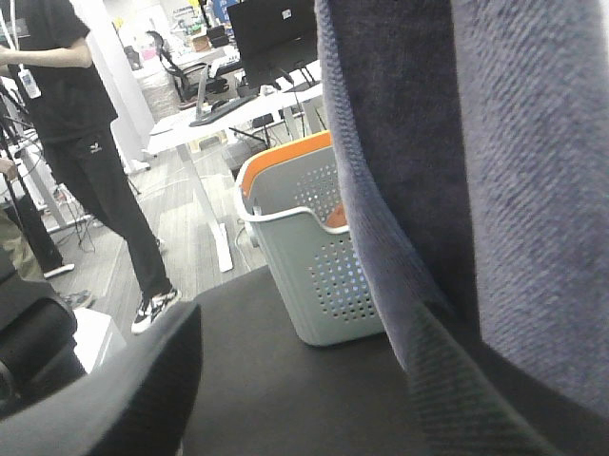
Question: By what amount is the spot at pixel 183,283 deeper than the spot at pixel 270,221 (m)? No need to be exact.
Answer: The difference in camera distance, the spot at pixel 183,283 minus the spot at pixel 270,221, is 1.6m.

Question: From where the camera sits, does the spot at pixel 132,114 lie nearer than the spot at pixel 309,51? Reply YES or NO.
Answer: NO

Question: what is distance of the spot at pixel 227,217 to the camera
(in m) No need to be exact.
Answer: The picture puts the spot at pixel 227,217 at a depth of 2.6m.

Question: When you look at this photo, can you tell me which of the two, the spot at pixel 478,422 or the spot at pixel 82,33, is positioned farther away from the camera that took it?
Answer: Between the spot at pixel 478,422 and the spot at pixel 82,33, the greater distance from the camera belongs to the spot at pixel 82,33.

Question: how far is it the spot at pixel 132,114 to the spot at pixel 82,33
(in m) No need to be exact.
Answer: The distance of the spot at pixel 132,114 from the spot at pixel 82,33 is about 2.5m.

